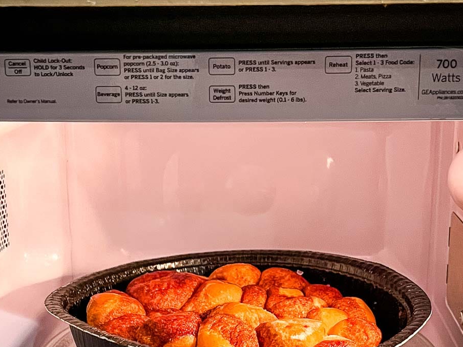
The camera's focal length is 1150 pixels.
Measured from the camera, the baked dough piece at [164, 289] is 74.7 centimetres away.
Measured from the camera, the surface at [223, 292] is 74.2 centimetres away.
Measured from the camera, the surface at [450, 78] is 54.9 centimetres away.
Measured from the camera, the surface at [42, 201] is 79.4 centimetres away.
Measured from the camera, the surface at [75, 142] is 81.7 centimetres away.
The vector from the baked dough piece at [164, 289] to the surface at [223, 292] has a length of 3.9 centimetres.
The distance separating the surface at [450, 78] and the surface at [75, 142] is roughly 34.4 centimetres.
